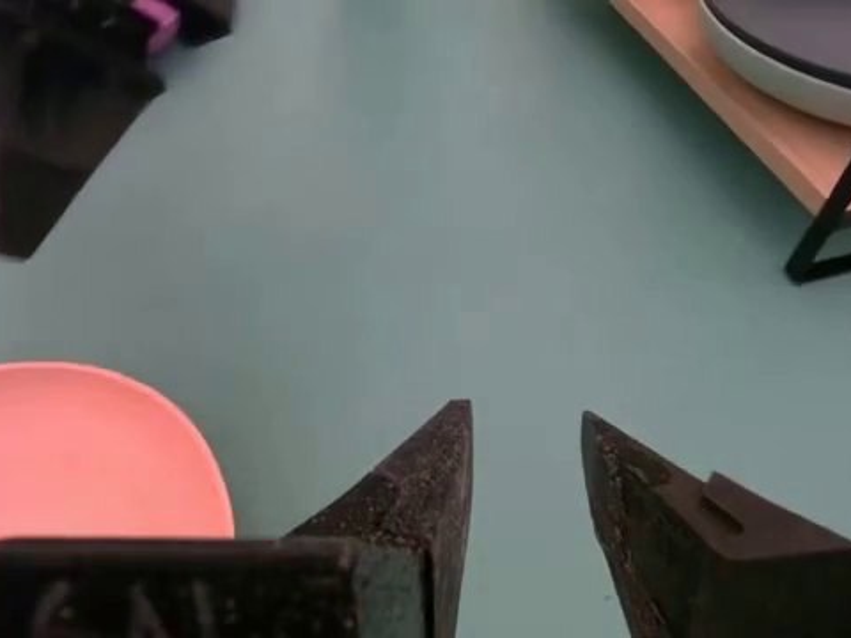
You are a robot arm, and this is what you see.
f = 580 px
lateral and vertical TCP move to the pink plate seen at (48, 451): 6.9 in to the left, 2.8 in down
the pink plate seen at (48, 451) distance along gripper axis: 3.8 in
